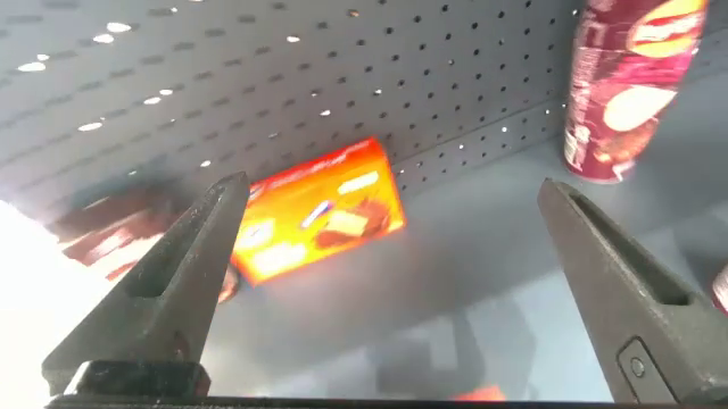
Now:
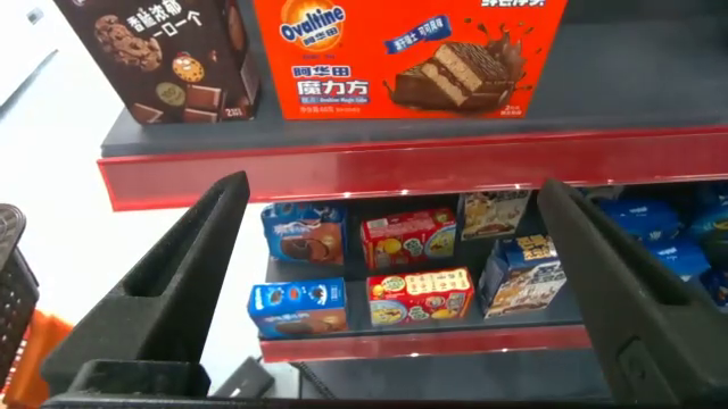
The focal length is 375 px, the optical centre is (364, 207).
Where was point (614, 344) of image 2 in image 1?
on the gripper
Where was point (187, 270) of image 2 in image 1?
on the gripper
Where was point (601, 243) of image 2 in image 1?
on the gripper
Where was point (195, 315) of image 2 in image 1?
on the gripper
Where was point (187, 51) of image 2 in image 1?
out of view
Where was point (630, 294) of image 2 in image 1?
on the gripper
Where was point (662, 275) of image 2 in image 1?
on the gripper
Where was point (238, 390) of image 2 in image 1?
out of view
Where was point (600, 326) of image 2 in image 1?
on the gripper
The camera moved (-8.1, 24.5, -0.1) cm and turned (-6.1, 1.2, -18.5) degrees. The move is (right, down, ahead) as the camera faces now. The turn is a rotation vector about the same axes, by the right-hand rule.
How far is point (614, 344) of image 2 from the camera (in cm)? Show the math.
Match in image 1: it moves with the camera, so can't triangulate
Depth by eye: about 8.8 cm
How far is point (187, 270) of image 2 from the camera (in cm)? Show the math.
Match in image 1: it moves with the camera, so can't triangulate
Depth by eye: about 8.6 cm
